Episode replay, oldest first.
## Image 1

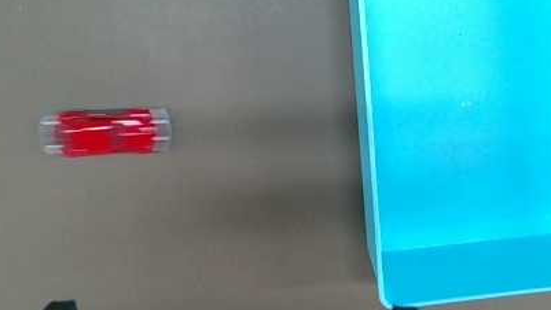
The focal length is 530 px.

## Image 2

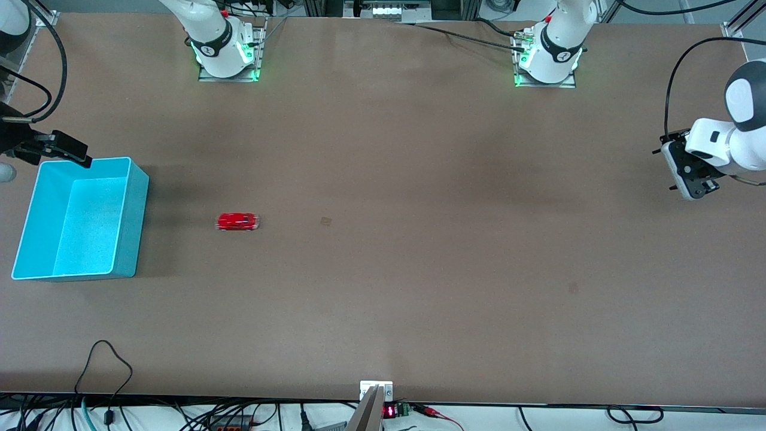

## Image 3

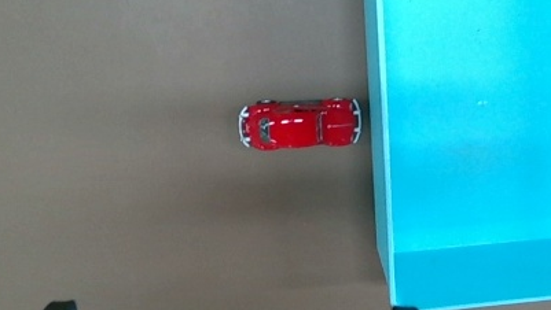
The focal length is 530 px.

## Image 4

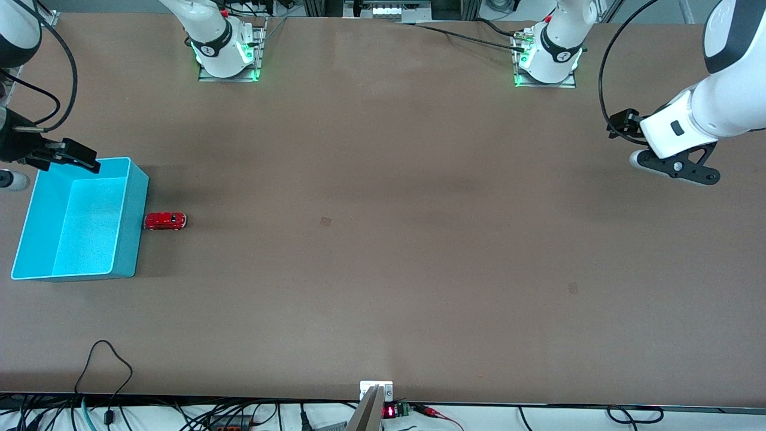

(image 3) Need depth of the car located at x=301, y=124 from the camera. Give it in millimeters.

488 mm.

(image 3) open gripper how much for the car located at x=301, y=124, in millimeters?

42 mm.

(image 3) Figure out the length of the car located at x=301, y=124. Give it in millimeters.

115 mm.

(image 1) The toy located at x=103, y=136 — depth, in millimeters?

526 mm.

